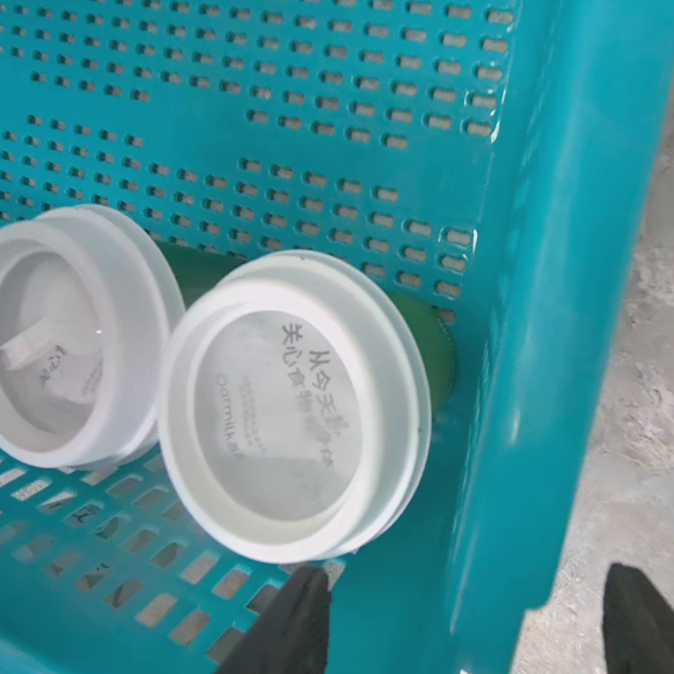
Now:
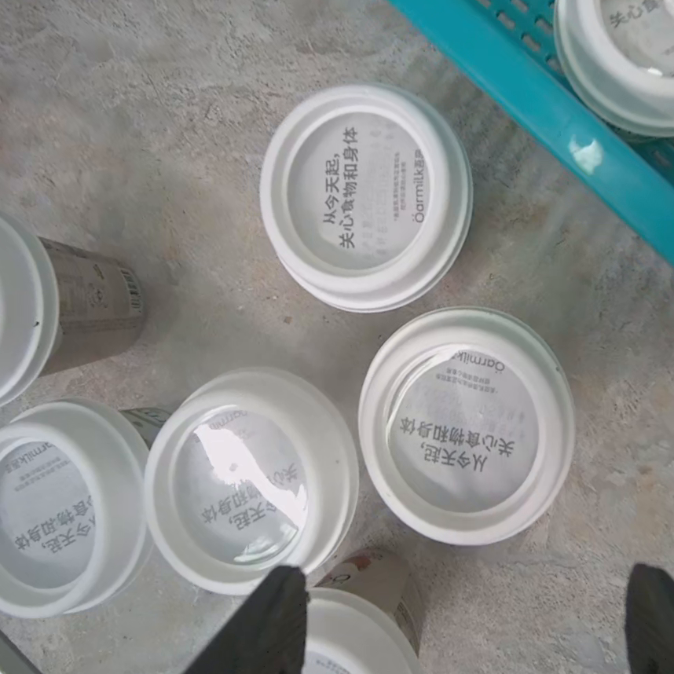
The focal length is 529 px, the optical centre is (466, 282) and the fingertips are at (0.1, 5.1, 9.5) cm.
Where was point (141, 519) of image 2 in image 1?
out of view
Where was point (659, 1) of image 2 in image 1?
[61, 347]
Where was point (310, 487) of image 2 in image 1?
out of view
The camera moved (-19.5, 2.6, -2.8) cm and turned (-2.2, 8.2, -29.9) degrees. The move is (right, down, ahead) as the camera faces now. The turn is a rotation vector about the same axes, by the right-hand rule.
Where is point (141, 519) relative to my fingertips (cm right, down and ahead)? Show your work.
Same point in image 1: out of view, so can't triangulate
Depth by eye ≈ 19.1 cm
Right of the camera ≈ -11.7 cm
Down from the camera ≈ 7.9 cm
From the fingertips = (right, down, depth) - fingertips = (-11.7, 7.9, 19.1) - (0.1, 5.1, 9.5) = (-11.8, 2.8, 9.6) cm
Between the fingers? no
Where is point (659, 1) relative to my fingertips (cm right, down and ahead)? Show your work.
Same point in image 1: (61, 347)
Lens distortion: small
Without the rotation = (61, 347) rotated by (2.2, -8.2, 29.9) degrees = (-43, 74)
Parallax in x = -43 - 659 = -702 px
Pixels from centre = -43 - 466 = -509 px
Depth = (focal length × move right - pixels from centre × move ahead) / parallax = (529 × (-19.5) - (-509) × (-2.8)) / (-702) = (-10315.5 - 1425.2) / (-702) = -11740.7 / (-702) = 16.7 cm
Right of the camera ≈ 6.1 cm
Down from the camera ≈ -8.3 cm
From the fingertips = (right, down, depth) - fingertips = (6.1, -8.3, 16.7) - (0.1, 5.1, 9.5) = (6.0, -13.4, 7.2) cm
Between the fingers? no
